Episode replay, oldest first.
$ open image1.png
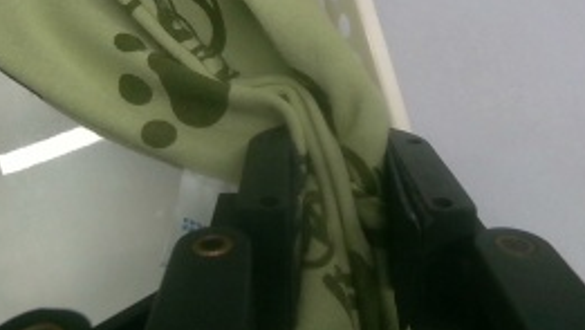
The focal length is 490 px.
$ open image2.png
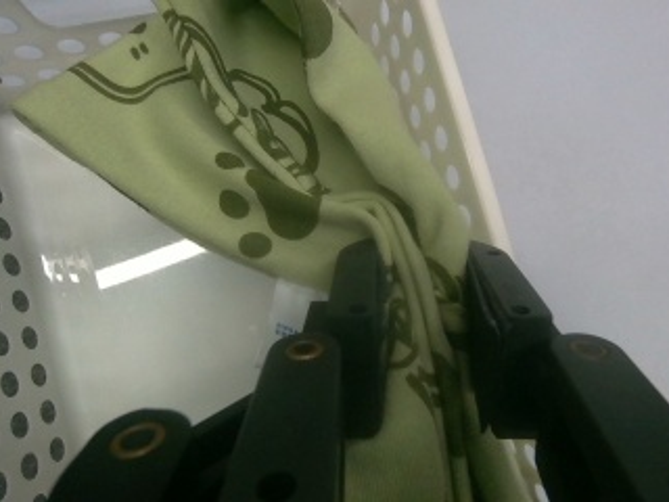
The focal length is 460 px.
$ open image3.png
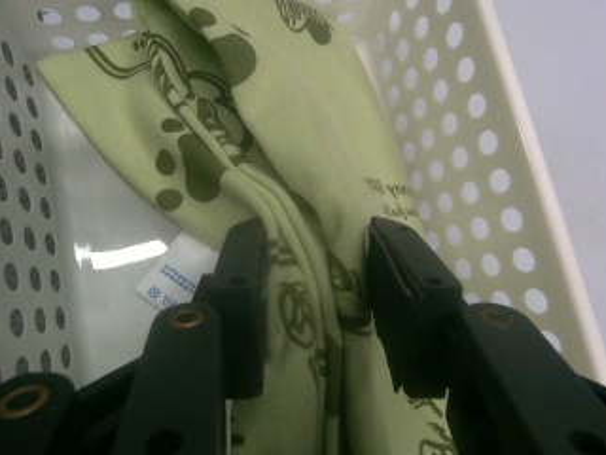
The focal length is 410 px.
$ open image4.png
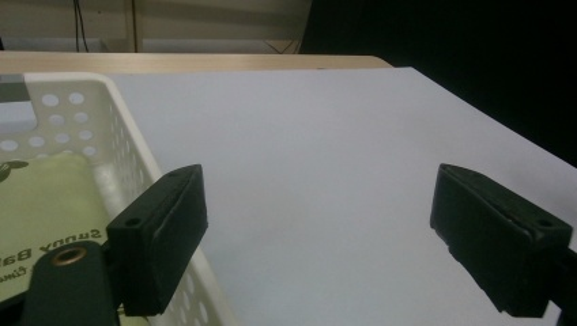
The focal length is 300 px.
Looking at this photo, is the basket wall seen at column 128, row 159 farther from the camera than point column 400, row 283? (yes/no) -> no
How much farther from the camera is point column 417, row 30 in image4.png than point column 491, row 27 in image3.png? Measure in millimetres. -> 841 mm
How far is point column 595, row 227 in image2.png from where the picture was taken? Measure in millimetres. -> around 229 mm
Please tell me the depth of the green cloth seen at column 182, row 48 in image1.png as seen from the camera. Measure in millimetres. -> around 109 mm
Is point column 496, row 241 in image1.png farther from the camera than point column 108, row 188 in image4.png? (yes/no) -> no
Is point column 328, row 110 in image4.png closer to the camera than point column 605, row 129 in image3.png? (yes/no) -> no
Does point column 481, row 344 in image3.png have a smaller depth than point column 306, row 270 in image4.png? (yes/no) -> yes
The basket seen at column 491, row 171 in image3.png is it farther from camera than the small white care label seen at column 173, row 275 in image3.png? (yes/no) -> no
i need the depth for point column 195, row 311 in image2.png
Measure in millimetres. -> around 200 mm
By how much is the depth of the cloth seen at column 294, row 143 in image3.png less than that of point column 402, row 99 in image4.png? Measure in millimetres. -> 420 mm
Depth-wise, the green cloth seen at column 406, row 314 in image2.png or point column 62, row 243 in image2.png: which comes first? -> the green cloth seen at column 406, row 314 in image2.png
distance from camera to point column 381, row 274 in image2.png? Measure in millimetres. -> around 92 mm
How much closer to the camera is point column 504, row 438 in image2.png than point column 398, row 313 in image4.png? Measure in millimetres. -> 141 mm
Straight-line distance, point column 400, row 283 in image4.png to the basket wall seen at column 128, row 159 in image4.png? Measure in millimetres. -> around 223 mm
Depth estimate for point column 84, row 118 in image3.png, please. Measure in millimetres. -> around 107 mm
